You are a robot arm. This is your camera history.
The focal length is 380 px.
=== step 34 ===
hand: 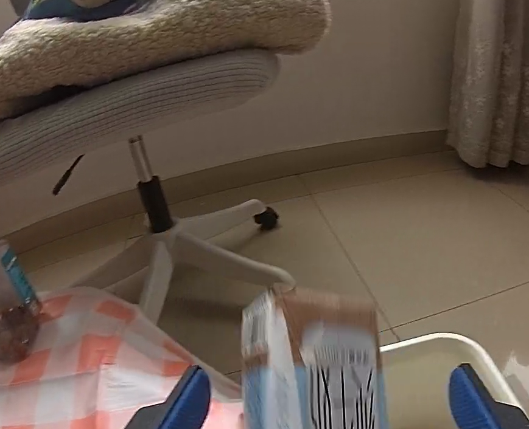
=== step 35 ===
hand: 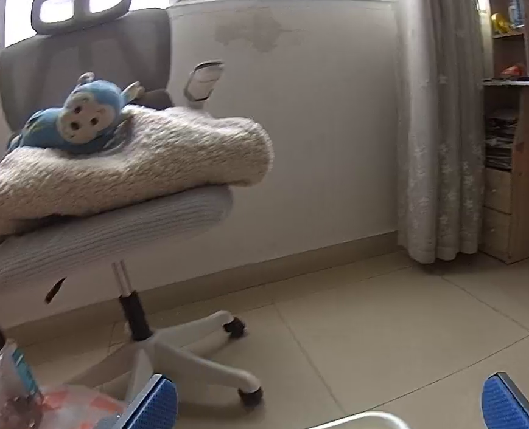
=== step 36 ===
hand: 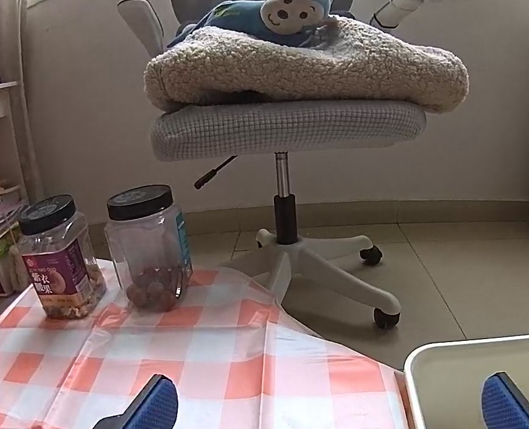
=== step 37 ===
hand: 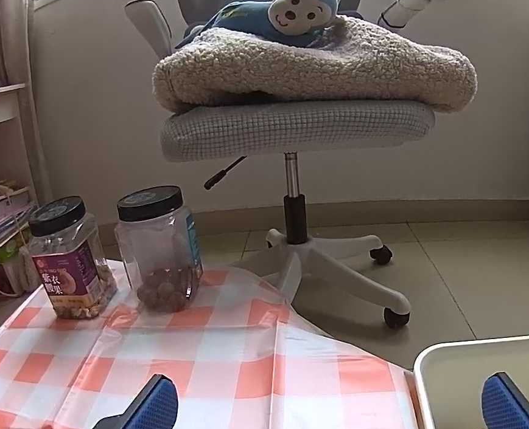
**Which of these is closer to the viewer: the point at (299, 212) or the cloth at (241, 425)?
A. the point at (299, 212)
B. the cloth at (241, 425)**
B.

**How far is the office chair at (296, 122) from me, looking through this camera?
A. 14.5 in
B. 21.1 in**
B.

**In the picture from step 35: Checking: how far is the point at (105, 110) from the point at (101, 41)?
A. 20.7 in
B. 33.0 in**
A.

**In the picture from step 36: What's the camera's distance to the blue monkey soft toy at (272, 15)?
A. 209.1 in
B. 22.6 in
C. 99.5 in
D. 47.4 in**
B.

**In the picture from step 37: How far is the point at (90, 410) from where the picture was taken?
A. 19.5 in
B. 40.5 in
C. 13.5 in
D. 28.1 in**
C.

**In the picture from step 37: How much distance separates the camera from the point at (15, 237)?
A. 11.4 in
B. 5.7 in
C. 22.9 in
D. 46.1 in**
D.

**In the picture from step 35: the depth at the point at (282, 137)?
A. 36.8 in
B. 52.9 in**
B.

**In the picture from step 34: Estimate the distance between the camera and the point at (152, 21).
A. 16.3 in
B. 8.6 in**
A.

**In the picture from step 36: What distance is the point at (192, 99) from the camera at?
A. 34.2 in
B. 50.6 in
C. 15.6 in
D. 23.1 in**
D.

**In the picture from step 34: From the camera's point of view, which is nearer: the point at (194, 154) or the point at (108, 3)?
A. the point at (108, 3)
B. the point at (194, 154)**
A.

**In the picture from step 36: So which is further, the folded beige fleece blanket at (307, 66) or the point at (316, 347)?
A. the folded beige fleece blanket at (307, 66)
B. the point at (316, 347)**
A.

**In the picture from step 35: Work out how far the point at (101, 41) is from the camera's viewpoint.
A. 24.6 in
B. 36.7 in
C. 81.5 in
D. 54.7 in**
B.

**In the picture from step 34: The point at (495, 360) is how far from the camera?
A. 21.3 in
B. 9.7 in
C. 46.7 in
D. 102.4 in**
A.

